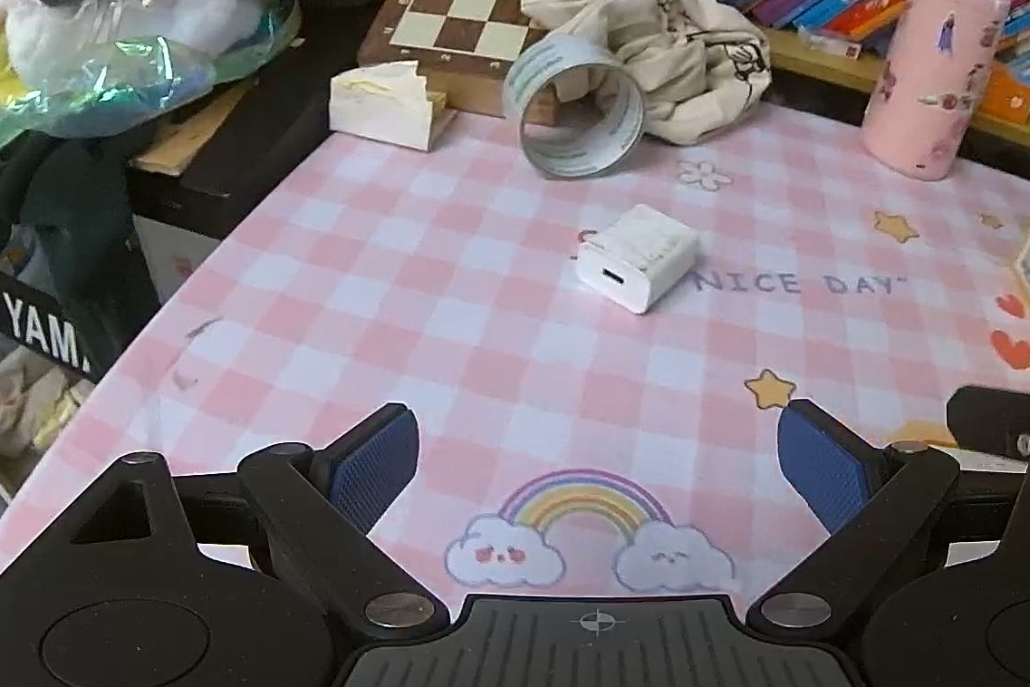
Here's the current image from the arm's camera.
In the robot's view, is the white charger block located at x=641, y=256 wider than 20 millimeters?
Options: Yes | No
Yes
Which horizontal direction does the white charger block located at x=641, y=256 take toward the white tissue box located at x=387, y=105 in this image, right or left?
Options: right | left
left
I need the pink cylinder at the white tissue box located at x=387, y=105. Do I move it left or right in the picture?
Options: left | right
left
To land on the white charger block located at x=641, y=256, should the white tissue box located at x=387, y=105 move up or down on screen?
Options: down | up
down
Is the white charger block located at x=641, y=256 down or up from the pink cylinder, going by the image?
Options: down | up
down
